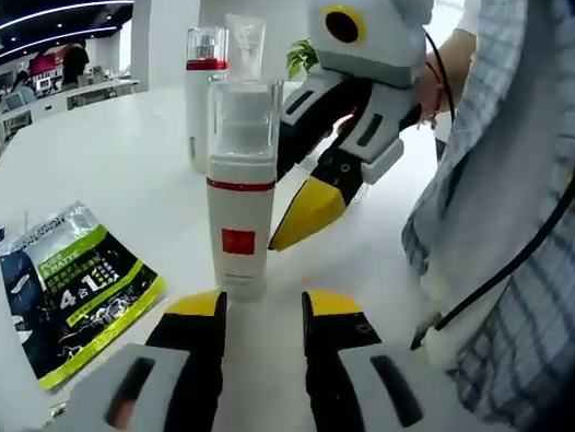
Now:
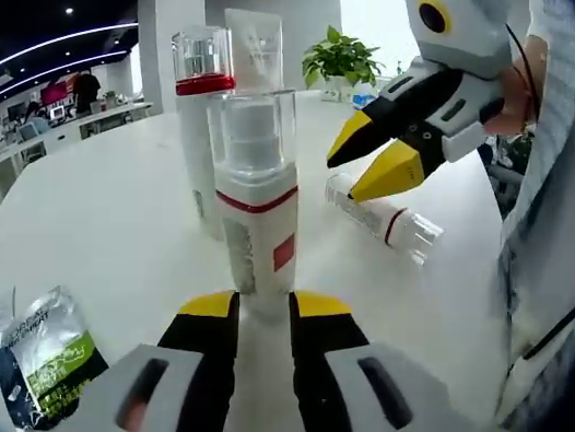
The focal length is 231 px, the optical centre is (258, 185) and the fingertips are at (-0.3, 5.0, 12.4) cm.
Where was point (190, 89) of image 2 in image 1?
[198, 67]
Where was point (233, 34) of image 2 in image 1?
[229, 32]
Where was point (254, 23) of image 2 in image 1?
[245, 24]
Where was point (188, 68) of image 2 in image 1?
[197, 53]
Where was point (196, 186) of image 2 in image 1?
[192, 134]
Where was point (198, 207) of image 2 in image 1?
[190, 151]
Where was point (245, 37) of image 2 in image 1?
[237, 35]
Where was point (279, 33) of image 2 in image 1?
[263, 32]
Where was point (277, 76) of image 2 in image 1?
[256, 66]
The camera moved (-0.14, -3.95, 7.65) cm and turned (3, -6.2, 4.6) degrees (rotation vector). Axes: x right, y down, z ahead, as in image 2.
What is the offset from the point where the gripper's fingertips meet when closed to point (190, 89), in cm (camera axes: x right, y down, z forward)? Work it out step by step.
In image 1: (198, 67)
Lens distortion: too large to triangulate
Depth ≈ 14.6 cm
Right of the camera ≈ -4.7 cm
Down from the camera ≈ -6.7 cm
Offset = (right, down, depth) - fingertips = (-4.7, -6.7, 14.6) - (-0.3, 5.0, 12.4) = (-4.4, -11.7, 2.2) cm
If I closed now, would that point be between the fingertips? no
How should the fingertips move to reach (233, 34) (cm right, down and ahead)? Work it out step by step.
In image 1: (229, 32)
Lens distortion: too large to triangulate
Depth ≈ 15.2 cm
Right of the camera ≈ -2.0 cm
Down from the camera ≈ -11.8 cm
Offset = (right, down, depth) - fingertips = (-2.0, -11.8, 15.2) - (-0.3, 5.0, 12.4) = (-1.7, -16.8, 2.8) cm
If I closed now, would that point be between the fingertips? no
